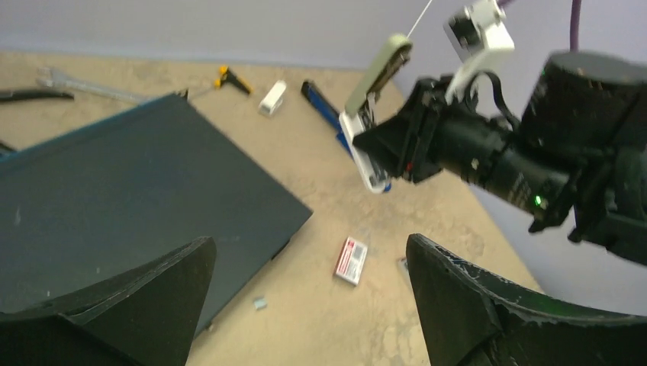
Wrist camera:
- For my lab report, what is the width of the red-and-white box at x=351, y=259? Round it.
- 4 cm
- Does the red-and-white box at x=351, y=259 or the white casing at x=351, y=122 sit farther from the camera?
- the red-and-white box
